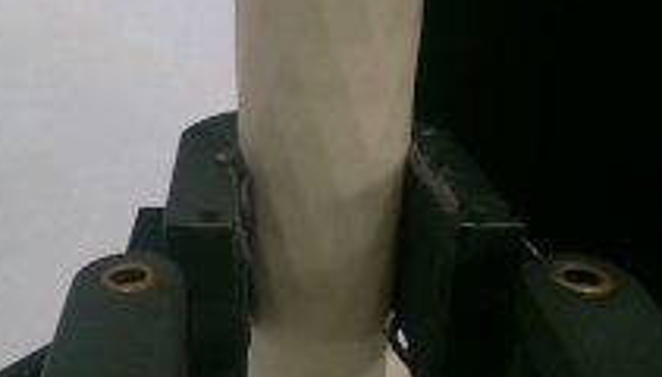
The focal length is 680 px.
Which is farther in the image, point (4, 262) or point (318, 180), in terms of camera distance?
point (4, 262)

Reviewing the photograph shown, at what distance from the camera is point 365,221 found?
8.6cm

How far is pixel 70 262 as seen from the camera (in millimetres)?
199

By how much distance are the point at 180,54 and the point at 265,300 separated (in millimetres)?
217

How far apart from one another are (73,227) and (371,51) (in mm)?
159

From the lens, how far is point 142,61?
272 millimetres

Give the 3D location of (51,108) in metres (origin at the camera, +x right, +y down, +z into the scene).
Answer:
(-0.099, -0.028, 0.230)

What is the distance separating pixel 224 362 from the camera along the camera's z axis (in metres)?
0.078

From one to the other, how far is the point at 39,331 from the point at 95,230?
4.0 centimetres

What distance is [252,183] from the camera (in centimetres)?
8.7

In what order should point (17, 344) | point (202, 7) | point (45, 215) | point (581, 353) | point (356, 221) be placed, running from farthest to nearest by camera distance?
point (202, 7)
point (45, 215)
point (17, 344)
point (356, 221)
point (581, 353)

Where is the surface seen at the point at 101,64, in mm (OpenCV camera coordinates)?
(-90, -49, 257)

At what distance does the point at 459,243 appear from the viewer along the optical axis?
0.250 feet

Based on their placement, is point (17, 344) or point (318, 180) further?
point (17, 344)

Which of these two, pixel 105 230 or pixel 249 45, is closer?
pixel 249 45

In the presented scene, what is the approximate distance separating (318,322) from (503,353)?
23 mm

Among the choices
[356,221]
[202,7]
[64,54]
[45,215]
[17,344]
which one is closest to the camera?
[356,221]

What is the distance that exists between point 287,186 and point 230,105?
0.689 feet

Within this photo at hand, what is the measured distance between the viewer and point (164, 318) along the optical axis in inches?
2.51

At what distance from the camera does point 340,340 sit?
0.093m

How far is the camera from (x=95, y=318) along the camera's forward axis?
63 mm

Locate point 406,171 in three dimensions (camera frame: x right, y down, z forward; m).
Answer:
(0.009, -0.002, 0.089)

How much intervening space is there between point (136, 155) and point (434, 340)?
180 mm
